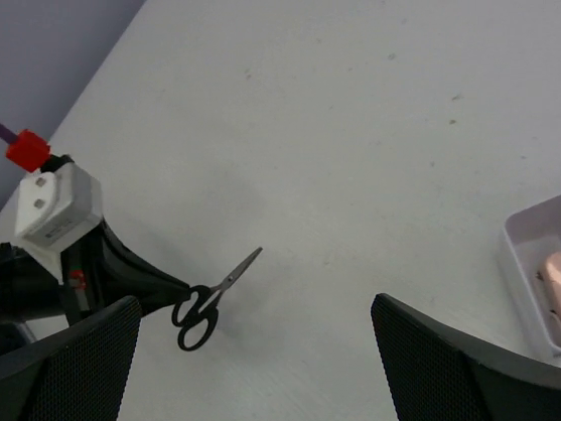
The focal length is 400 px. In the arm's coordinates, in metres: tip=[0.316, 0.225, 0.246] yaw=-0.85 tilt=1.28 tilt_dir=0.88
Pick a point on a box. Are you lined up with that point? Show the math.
Box: pixel (524, 242)
Spot straight below the gripper: (383, 352)
Error right in the image ~ 0.122 m
Error up in the image ~ 0.079 m
Image right, in the arm's axes = (cos(yaw), sin(yaw)) = (cos(-0.85), sin(-0.85)) = (0.660, -0.751)
Image up, in the arm's axes = (-sin(yaw), cos(yaw)) = (0.751, 0.660)
Move = error right * image right + error up * image up = 0.122 * (0.660, -0.751) + 0.079 * (0.751, 0.660) = (0.140, -0.039) m
New position = tip + move = (0.316, 0.225) + (0.140, -0.039) = (0.456, 0.186) m
Length of the move = sqrt(0.140**2 + (-0.039)**2) = 0.145 m
Lined up (within 0.02 m)? 0.145 >= 0.02, so no
